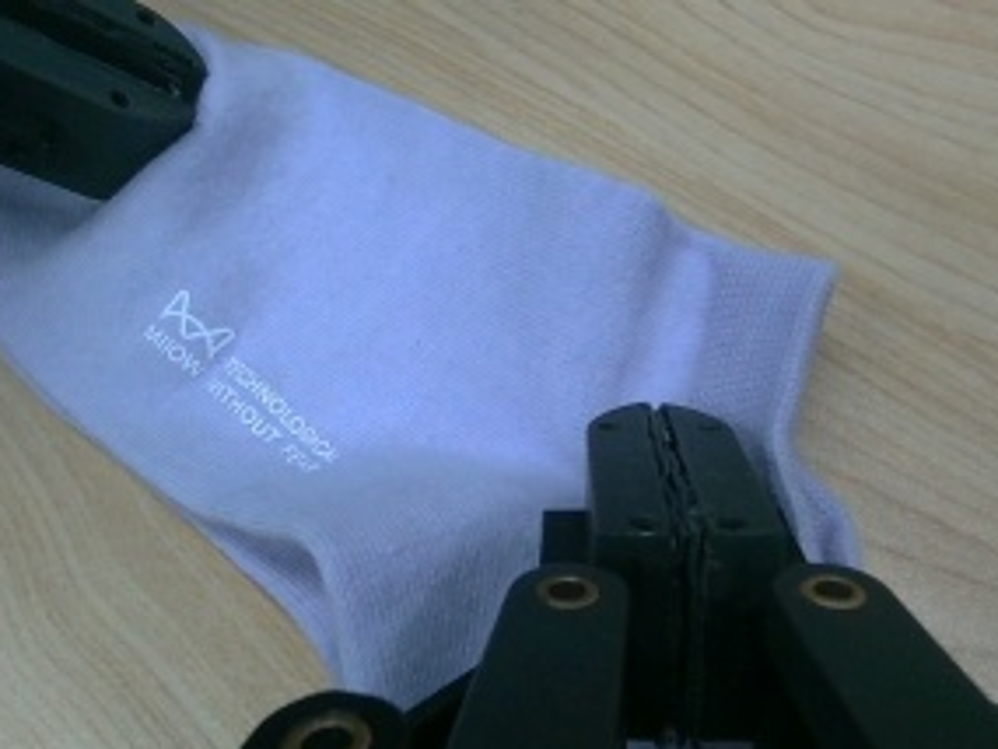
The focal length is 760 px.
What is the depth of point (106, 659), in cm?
11.5
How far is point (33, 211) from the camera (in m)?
0.151
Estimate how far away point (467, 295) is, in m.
0.113
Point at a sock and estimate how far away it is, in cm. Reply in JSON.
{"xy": [337, 323], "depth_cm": 11.7}
